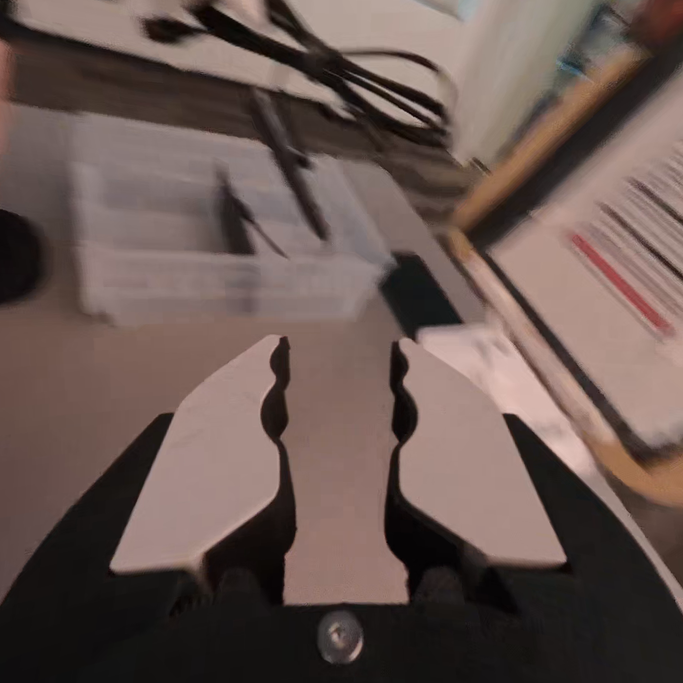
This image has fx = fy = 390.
**Depth estimate for the surface at column 431, row 77, please.
A: 93.1 centimetres
B: 308.5 centimetres
C: 169.5 centimetres**
B: 308.5 centimetres

**Could you work out the distance between the surface at column 159, row 198 and the surface at column 558, row 227?
A: 45.9 centimetres
B: 25.8 centimetres
C: 81.6 centimetres**
A: 45.9 centimetres

**From the camera's point of view, is the surface at column 476, row 74 or the surface at column 159, row 198 farther away?
A: the surface at column 476, row 74
B: the surface at column 159, row 198**
A: the surface at column 476, row 74

**What's nearer the camera in this picture, the surface at column 228, row 301 or the surface at column 72, row 496?
A: the surface at column 72, row 496
B: the surface at column 228, row 301**
A: the surface at column 72, row 496

